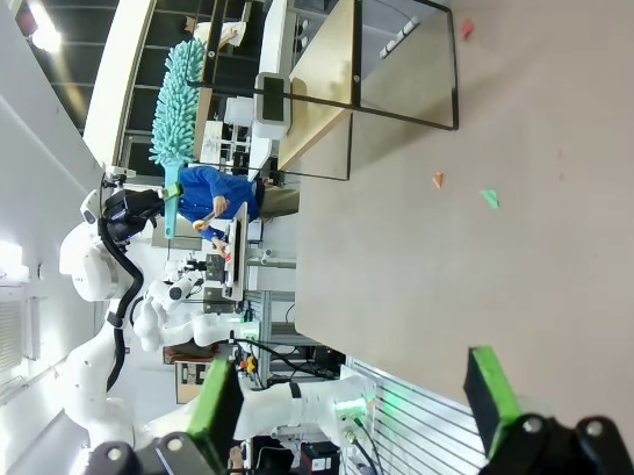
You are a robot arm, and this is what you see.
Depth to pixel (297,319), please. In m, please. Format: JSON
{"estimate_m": 1.221}
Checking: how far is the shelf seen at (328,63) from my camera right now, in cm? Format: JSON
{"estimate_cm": 58.2}
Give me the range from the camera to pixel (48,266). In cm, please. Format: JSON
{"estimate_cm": 330.3}
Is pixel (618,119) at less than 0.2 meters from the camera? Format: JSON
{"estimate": false}
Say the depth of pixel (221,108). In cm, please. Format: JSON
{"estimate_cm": 467.5}
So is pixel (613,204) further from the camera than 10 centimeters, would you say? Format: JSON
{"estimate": true}
